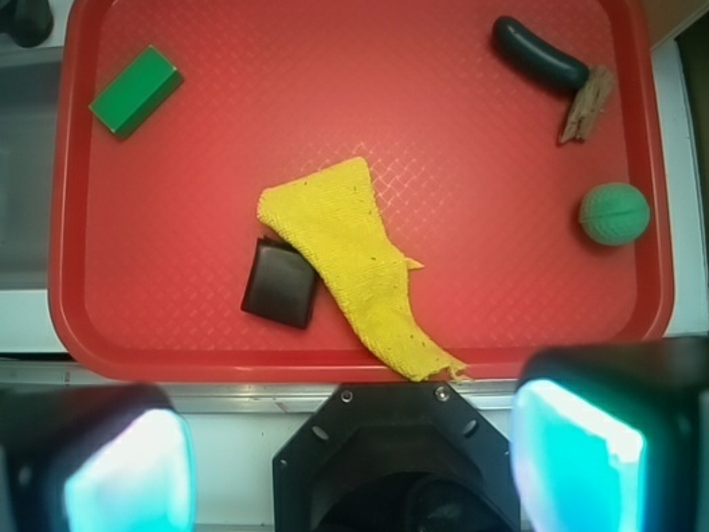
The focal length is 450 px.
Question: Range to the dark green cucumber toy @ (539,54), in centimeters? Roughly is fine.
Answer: Looks like 30 centimeters.

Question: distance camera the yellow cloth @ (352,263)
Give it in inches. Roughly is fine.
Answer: Its depth is about 11 inches.

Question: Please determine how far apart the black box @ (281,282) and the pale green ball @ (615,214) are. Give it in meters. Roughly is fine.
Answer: Straight line: 0.22 meters.

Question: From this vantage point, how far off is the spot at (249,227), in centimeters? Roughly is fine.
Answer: Depth: 30 centimeters.

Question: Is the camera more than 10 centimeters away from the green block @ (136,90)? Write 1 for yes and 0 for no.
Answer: 1

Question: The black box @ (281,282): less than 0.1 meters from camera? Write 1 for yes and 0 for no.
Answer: 0

